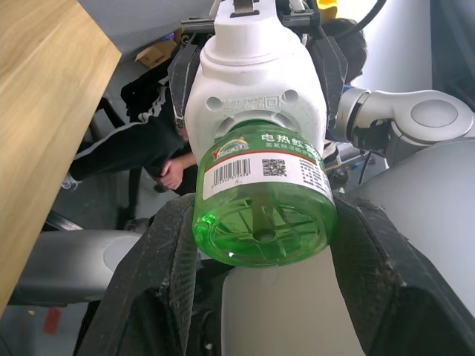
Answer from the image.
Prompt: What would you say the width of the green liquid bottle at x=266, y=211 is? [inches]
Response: 1.5 inches

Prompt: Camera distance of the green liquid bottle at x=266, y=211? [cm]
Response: 7.6 centimetres

